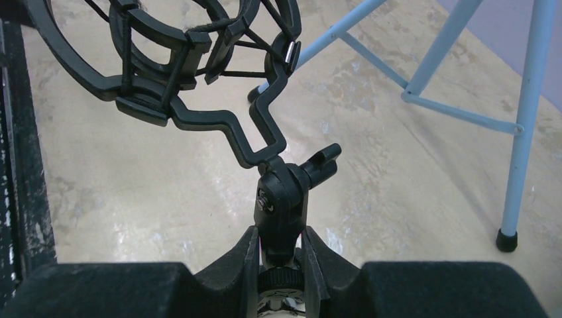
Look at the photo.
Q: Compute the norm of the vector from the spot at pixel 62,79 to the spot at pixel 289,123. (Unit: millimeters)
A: 350
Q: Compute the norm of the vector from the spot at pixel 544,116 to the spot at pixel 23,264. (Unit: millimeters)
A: 714
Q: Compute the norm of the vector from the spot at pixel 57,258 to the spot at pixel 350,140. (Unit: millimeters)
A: 377
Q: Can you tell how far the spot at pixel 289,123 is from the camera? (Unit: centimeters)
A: 40.6
